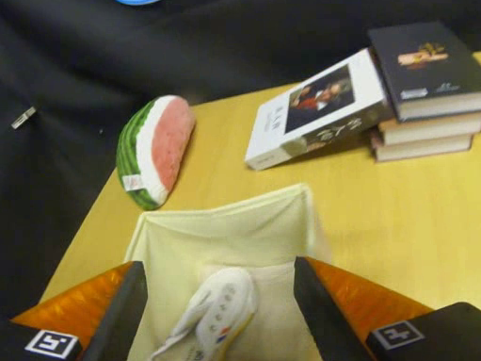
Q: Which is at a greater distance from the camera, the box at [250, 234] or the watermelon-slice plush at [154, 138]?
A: The more distant is the watermelon-slice plush.
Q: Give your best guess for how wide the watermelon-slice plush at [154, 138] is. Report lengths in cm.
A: Close to 13.4 centimeters.
